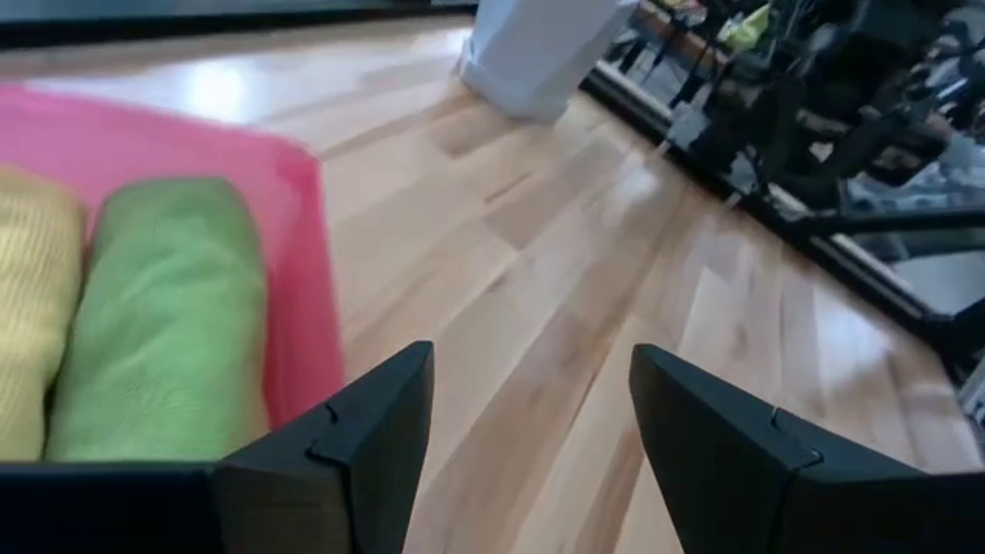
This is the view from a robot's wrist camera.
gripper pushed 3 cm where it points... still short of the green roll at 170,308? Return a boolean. True
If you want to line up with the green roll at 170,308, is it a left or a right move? Left.
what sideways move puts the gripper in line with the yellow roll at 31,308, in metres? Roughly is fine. Left: 0.16 m.
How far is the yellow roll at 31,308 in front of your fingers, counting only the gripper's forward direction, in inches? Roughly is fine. 2 in.
